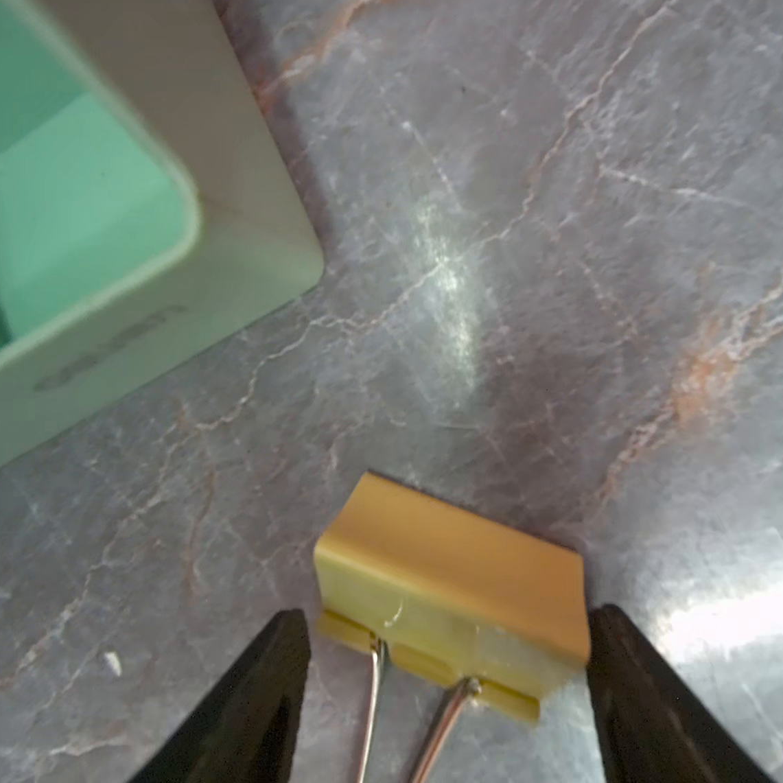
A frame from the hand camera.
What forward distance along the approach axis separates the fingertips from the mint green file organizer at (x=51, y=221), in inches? 2
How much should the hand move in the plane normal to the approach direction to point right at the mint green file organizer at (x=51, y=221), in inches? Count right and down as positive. [-4, -3]
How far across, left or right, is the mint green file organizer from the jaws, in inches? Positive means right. -4
